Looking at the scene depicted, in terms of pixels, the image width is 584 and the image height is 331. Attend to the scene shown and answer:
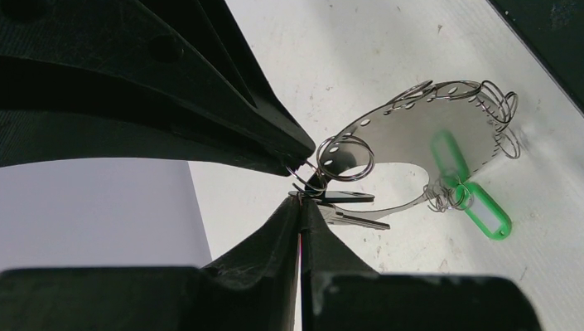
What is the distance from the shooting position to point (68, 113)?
9.4cm

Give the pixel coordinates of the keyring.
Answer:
[428, 124]

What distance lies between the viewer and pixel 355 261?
84 millimetres

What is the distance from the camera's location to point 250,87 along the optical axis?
135 millimetres

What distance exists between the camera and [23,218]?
2.327 ft

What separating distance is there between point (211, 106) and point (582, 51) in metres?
0.218

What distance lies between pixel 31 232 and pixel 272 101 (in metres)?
0.754

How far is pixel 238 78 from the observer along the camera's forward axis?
0.124 m

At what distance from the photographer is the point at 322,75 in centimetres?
41.3

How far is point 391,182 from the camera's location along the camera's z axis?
333 mm

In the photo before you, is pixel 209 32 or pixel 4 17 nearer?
pixel 4 17

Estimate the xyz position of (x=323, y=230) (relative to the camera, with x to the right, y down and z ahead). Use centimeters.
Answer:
(1.0, 1.9, 10.7)

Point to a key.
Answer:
(348, 199)

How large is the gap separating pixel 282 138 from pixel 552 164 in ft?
0.609

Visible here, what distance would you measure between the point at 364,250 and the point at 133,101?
30.8 cm

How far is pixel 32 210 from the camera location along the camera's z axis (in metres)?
0.724

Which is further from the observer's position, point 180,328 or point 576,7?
point 576,7

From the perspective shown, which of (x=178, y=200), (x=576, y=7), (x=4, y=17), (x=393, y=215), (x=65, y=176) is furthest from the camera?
(x=178, y=200)

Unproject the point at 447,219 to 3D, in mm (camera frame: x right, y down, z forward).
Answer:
(127, 44, 283)
